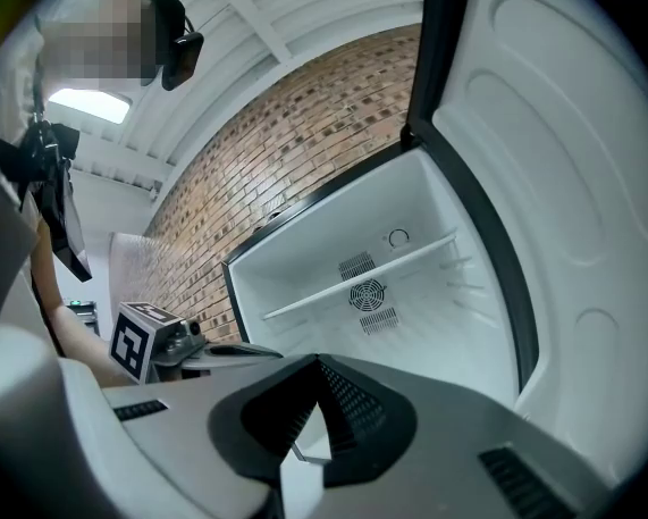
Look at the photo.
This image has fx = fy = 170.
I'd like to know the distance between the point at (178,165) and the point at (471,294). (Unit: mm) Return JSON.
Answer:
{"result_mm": 2039}
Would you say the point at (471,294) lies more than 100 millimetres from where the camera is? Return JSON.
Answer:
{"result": true}
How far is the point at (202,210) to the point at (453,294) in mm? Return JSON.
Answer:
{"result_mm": 1239}
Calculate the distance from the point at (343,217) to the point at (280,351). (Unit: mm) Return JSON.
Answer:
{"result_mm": 283}
